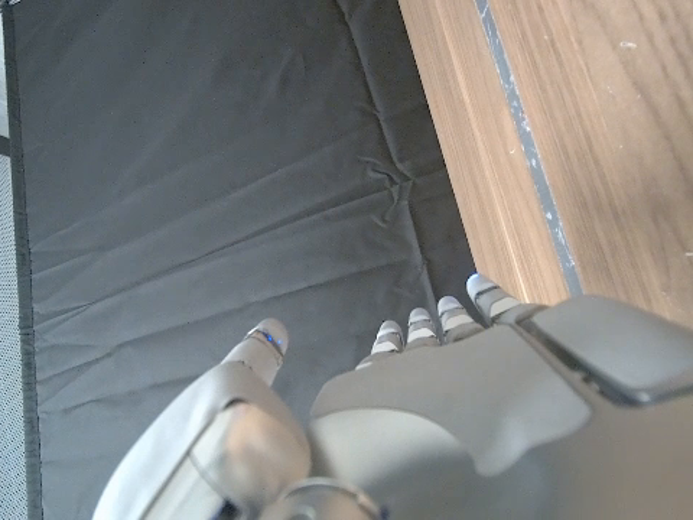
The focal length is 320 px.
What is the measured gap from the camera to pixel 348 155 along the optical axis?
536mm

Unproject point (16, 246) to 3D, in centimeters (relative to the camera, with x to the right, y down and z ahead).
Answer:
(-70.4, -2.6, 67.6)

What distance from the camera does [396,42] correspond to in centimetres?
54.5

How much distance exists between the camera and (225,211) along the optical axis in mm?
573

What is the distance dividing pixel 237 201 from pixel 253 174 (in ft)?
0.173

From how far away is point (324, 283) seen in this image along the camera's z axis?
0.518 m

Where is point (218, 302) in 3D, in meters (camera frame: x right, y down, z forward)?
(-0.223, 0.068, 0.554)

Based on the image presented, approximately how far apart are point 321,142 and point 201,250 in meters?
0.276

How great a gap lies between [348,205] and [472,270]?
212 mm

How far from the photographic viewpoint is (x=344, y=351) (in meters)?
0.498

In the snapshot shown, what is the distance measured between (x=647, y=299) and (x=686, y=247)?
0.116 feet

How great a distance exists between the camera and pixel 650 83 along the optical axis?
5.07 inches

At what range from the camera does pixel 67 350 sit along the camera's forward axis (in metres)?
0.605

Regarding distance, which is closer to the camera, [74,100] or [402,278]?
[402,278]

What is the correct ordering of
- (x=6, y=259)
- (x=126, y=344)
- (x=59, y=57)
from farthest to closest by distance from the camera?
(x=6, y=259)
(x=59, y=57)
(x=126, y=344)

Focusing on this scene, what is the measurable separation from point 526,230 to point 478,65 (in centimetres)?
13.9

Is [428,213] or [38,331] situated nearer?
[428,213]

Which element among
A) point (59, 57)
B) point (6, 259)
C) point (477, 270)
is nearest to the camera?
point (477, 270)

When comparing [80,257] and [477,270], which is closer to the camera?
[477,270]

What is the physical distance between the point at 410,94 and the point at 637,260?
445 mm

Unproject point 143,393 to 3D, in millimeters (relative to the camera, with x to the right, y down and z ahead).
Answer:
(-362, 219, 561)

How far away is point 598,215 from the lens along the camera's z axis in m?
0.178

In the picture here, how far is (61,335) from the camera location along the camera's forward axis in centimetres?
61.3
